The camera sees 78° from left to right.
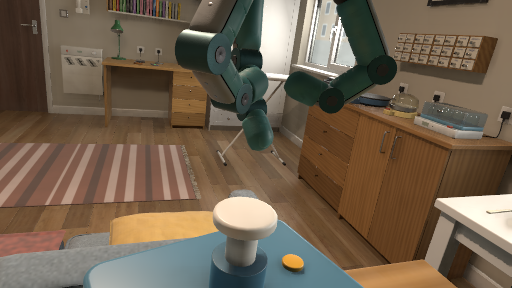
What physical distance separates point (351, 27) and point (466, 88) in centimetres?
212.7

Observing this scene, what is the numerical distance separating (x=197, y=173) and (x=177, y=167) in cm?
20.4

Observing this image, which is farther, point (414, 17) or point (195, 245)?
point (414, 17)

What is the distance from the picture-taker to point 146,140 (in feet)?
11.371

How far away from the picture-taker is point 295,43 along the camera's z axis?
161.21 inches

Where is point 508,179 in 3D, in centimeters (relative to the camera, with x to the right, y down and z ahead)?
(134.4, 18.9, 169.0)

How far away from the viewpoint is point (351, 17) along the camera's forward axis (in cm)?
18.7

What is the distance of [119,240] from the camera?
99.6 cm

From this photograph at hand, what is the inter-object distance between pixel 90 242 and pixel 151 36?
3.463 metres

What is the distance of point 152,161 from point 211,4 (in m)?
2.957

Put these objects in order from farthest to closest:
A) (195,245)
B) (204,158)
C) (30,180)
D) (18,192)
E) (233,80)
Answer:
(204,158) > (30,180) > (18,192) > (195,245) > (233,80)

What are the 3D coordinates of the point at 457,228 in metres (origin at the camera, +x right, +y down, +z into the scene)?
(0.675, 0.283, 1.063)

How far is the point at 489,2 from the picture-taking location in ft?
5.893

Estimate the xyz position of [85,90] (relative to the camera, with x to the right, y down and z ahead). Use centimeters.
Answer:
(-210.9, -66.2, 392.5)

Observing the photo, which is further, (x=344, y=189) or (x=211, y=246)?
(x=344, y=189)

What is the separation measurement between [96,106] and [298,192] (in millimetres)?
2949

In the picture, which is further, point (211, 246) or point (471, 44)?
point (471, 44)

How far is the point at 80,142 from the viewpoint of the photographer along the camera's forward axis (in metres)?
3.170

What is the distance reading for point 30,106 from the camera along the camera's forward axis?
388.7cm

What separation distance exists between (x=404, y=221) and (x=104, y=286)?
1806 mm

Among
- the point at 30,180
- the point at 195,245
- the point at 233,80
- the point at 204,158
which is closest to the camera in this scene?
the point at 233,80

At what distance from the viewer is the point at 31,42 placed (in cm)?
367.5

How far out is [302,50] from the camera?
13.132 ft
